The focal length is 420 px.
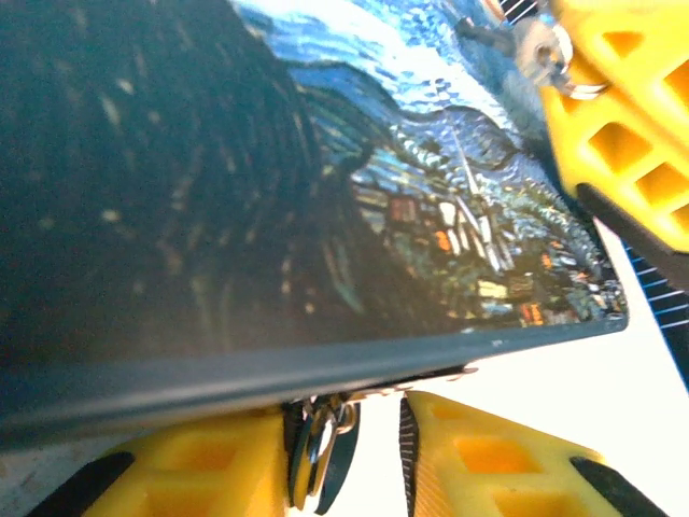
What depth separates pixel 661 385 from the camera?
394mm

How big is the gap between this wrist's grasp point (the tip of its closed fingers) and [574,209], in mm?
70

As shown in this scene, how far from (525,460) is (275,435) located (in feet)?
0.131

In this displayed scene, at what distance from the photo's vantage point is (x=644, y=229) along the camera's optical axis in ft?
0.311

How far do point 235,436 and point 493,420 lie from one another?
0.045 metres

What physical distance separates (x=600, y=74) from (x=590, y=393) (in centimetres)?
24.9

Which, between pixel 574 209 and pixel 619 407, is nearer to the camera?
pixel 574 209

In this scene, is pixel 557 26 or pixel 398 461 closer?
pixel 557 26

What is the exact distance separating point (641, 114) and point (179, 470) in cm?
10.2

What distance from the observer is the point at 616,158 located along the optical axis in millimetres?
91

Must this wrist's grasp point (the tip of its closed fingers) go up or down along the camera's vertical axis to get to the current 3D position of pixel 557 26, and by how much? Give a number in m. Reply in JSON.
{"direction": "up", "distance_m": 0.078}

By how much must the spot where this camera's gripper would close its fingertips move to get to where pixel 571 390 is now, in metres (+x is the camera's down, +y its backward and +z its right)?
(0.045, -0.154, 0.134)

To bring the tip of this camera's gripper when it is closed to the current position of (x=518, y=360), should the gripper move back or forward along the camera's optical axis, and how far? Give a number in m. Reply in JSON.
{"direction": "forward", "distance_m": 0.123}

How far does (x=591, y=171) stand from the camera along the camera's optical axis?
0.093 m

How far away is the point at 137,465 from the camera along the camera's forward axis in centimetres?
6.0

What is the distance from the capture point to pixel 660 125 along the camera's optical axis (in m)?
0.078

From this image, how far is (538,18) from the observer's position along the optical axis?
8.1 centimetres

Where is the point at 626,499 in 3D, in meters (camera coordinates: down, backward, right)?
(0.031, -0.053, 0.036)

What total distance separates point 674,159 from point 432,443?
7.2 cm

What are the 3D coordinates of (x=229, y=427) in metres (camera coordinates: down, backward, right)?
(0.029, -0.072, -0.020)

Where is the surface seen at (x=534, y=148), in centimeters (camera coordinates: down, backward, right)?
(-2.5, -9.5, 4.3)

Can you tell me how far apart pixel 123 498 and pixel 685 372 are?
64.7cm

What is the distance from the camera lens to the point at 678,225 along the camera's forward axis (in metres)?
0.092

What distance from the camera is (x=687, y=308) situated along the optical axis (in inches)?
20.27

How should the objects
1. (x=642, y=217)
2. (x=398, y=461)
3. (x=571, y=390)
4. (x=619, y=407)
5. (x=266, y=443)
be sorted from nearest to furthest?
(x=266, y=443)
(x=642, y=217)
(x=398, y=461)
(x=571, y=390)
(x=619, y=407)

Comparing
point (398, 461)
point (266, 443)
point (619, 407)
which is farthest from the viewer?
point (619, 407)

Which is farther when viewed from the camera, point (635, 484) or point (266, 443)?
point (635, 484)
